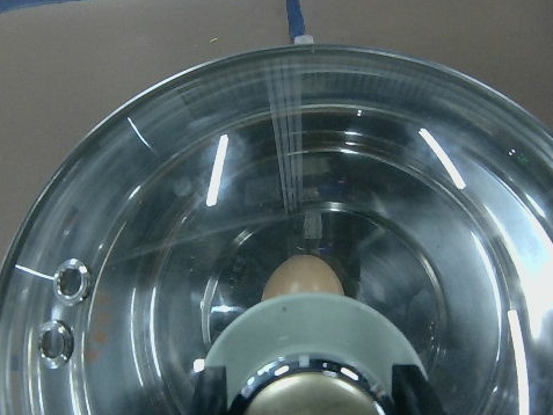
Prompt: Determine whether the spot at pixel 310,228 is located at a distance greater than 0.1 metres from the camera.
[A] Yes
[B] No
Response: A

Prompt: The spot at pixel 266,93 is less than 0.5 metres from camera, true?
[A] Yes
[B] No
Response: A

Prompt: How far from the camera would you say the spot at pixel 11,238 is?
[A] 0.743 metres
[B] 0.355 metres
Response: B

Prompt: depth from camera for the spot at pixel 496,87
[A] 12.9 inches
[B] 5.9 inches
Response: A

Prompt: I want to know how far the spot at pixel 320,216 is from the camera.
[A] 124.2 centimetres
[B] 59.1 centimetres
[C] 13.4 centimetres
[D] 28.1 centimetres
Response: D

